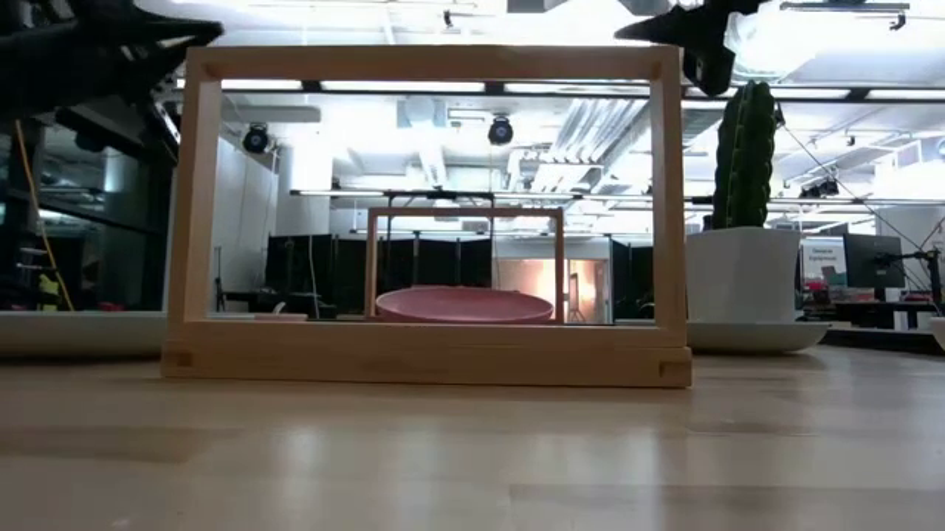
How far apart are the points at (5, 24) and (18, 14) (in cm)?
1.3
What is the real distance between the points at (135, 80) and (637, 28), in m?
0.40
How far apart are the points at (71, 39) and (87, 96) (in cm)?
4.6
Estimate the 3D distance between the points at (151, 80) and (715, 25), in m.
0.46
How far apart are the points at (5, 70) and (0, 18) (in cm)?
6.3
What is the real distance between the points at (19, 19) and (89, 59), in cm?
8.8
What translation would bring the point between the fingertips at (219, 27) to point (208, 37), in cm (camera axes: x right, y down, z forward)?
-0.6, 1.0, -0.4
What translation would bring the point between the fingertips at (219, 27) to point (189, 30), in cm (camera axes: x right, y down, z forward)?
-1.6, 0.8, -1.2
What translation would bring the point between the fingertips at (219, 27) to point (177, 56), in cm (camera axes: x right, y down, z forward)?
-2.8, 2.7, -0.7
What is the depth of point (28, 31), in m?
0.36
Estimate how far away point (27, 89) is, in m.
0.36
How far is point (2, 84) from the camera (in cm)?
35.8
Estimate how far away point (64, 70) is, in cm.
35.8
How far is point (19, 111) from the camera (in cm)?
37.8
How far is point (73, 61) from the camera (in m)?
0.35
